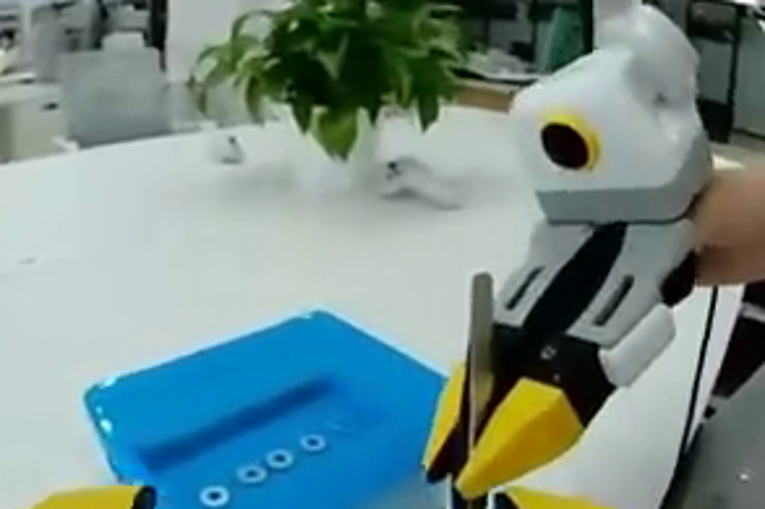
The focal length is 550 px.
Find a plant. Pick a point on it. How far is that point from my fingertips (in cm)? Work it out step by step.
Where the fingertips would meet: at (347, 481), depth ≈ 11.6 cm
Plant: at (348, 53), depth ≈ 69.3 cm
Forward = object depth − fingertip depth = 69.3 − 11.6 = 57.7 cm
Right of the fingertips ≈ 1.8 cm
Down from the fingertips ≈ -27.9 cm
Distance = √(forward² + right² + down²) = √(57.7² + 1.8² + (-27.9)²) = 64.1 cm
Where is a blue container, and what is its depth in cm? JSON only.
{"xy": [267, 434], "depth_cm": 31.2}
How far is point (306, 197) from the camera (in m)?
0.795
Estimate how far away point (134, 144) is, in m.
1.143
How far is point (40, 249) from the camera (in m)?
0.577
